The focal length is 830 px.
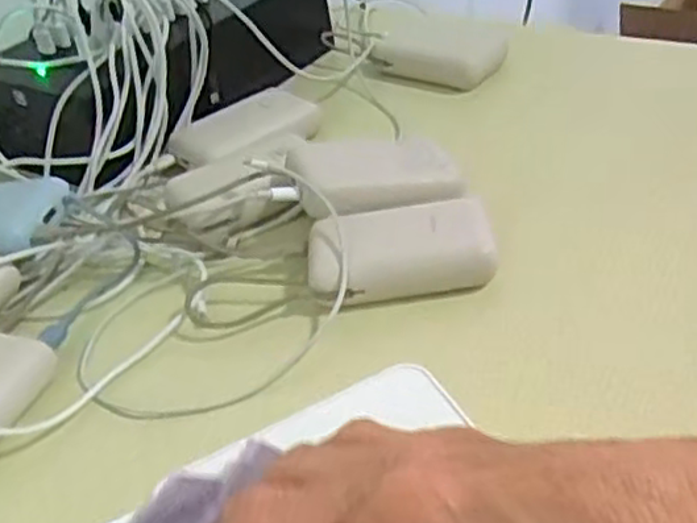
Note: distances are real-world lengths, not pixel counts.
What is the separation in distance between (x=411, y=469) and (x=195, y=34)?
0.455 meters

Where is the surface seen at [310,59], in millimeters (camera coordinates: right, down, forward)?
(-34, -182, 749)

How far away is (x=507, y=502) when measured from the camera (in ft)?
0.731

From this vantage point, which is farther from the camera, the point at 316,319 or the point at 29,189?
the point at 29,189

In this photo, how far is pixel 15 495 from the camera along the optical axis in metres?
0.393

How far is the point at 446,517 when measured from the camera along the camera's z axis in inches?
8.68

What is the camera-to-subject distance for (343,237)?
0.462 meters

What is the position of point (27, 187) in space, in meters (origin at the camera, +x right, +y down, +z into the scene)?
(-0.206, -0.048, 0.548)

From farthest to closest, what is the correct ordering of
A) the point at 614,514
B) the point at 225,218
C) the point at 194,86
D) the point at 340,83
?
1. the point at 340,83
2. the point at 194,86
3. the point at 225,218
4. the point at 614,514

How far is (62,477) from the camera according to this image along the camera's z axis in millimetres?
399

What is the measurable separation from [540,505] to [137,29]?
1.508 ft

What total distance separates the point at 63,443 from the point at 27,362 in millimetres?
52

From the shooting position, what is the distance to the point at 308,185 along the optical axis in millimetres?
485

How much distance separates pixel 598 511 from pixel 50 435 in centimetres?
28.9

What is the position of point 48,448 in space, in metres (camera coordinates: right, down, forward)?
(-0.144, 0.090, 0.411)

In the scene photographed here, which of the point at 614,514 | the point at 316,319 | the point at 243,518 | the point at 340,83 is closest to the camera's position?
the point at 614,514

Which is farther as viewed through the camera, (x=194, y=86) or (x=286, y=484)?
(x=194, y=86)

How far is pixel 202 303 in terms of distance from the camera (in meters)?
0.477

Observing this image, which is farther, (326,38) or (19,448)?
(326,38)

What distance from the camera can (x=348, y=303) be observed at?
454 mm

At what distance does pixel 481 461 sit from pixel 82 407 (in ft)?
0.837

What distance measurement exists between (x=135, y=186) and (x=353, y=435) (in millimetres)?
362

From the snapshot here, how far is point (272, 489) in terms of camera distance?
0.856 feet
